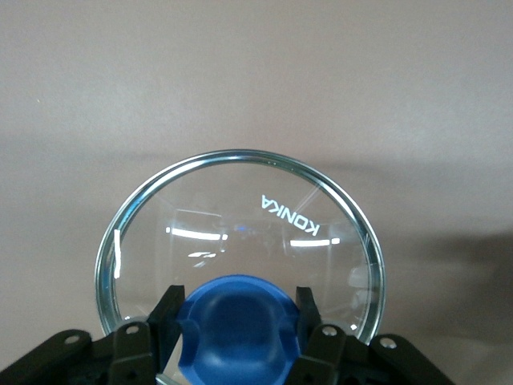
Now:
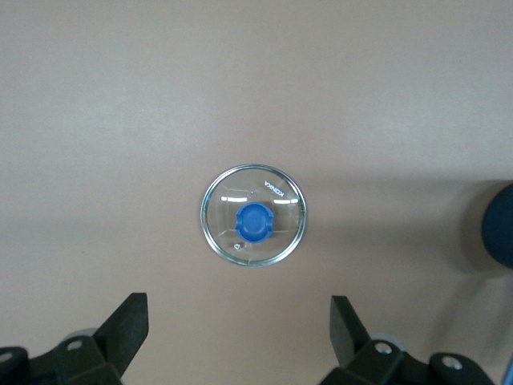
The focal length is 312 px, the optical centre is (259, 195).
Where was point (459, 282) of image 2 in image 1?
[483, 358]
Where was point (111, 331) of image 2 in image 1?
on the gripper
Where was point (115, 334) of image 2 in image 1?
on the gripper
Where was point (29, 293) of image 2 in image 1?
out of view
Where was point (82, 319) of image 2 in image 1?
out of view
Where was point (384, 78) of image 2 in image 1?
[393, 66]
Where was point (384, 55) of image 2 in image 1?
[395, 33]
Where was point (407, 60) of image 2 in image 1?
[430, 41]
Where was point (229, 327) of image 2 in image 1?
out of view
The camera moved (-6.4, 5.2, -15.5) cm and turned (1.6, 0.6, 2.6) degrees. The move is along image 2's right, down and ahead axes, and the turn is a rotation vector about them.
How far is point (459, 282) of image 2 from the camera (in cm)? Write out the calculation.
Match in image 1: (483, 358)
Lens distortion: small
Without the rotation = (483, 358) rotated by (-1.6, -0.6, -2.6) degrees = (489, 358)
Shift in y = 358 − 282 = 76 px
Pixels from centre = 358 − 195 = 163 px
Depth = (focal length × move down − pixels from centre × move ahead) ÷ shift = (312 × 5.2 − 163 × (-15.5)) ÷ 76 = (1622.4 − (-2526.5)) ÷ 76 = 4148.9 ÷ 76 = 54.6 cm
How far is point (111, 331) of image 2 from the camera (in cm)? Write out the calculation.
Match in image 1: it moves with the camera, so can't triangulate
Depth by eye ≈ 11.5 cm
